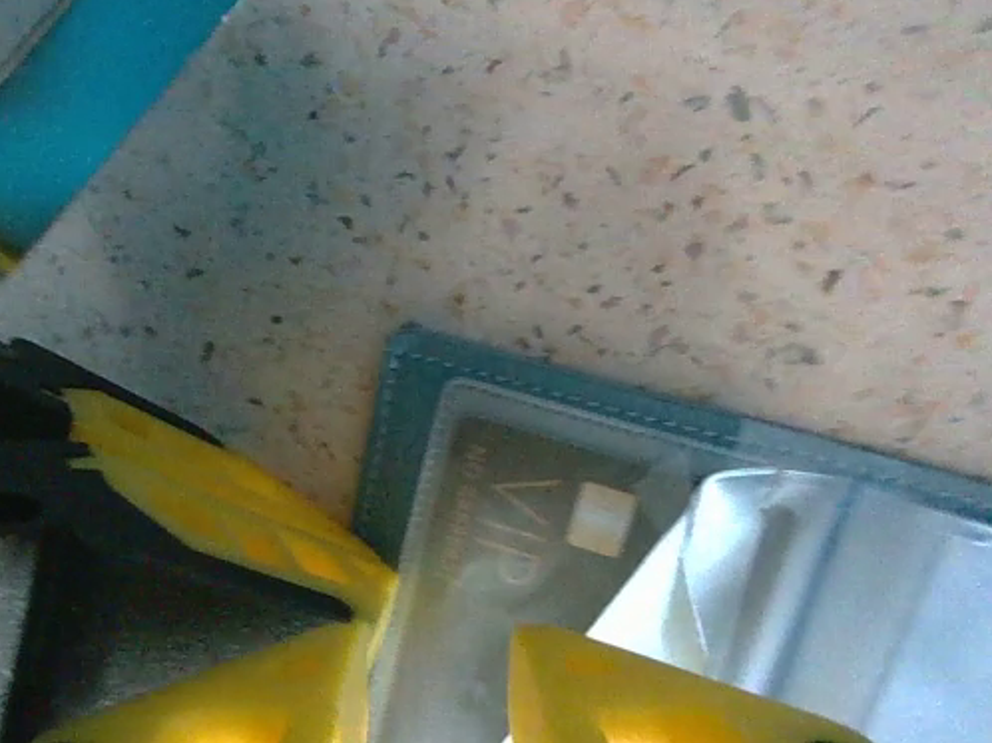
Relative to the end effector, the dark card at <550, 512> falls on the right.
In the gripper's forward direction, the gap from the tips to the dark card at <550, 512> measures 0.04 metres.
